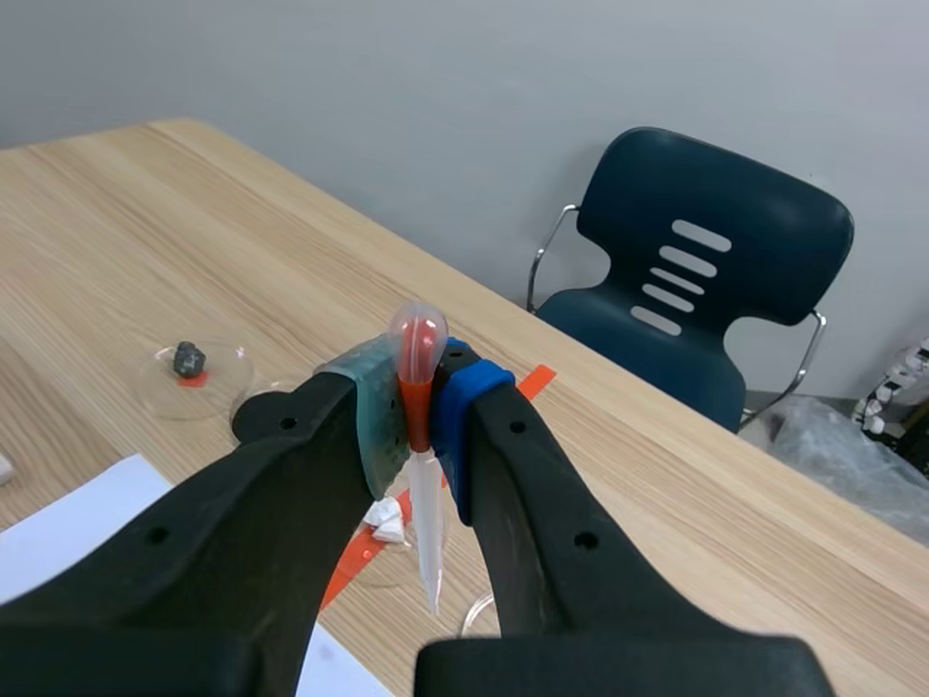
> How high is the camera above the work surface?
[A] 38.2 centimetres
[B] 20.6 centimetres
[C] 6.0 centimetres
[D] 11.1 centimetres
A
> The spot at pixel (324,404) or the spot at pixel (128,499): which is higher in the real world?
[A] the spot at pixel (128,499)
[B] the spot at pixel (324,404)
B
